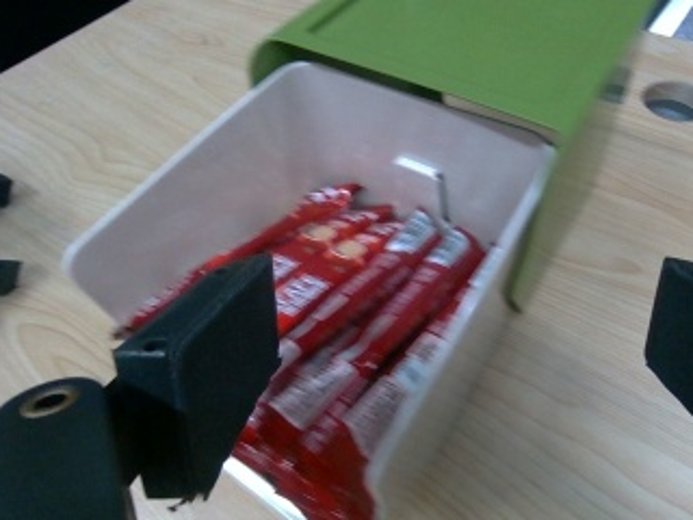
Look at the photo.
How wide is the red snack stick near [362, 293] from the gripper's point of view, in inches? 0.6 inches
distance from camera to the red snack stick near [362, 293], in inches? 7.5 inches
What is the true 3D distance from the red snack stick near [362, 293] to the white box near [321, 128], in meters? 0.096 meters
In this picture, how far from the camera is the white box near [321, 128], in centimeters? 23.8 centimeters
